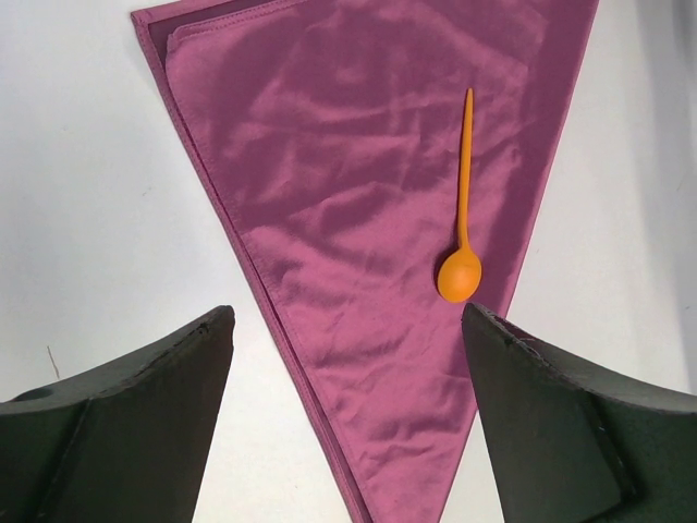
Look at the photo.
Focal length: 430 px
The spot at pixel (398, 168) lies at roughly 33.1 cm from the camera.
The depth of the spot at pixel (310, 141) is 30.3 cm.
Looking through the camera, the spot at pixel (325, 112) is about 30.7 cm away.
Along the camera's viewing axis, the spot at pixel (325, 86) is 30.6 cm out.
